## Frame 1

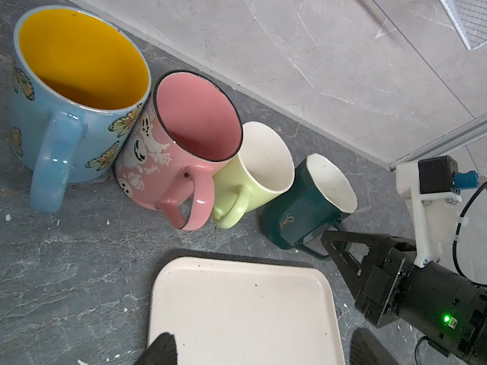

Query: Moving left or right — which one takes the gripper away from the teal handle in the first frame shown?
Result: right
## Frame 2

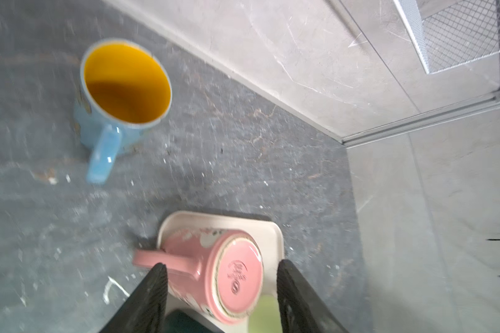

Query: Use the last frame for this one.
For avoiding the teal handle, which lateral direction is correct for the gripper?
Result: right
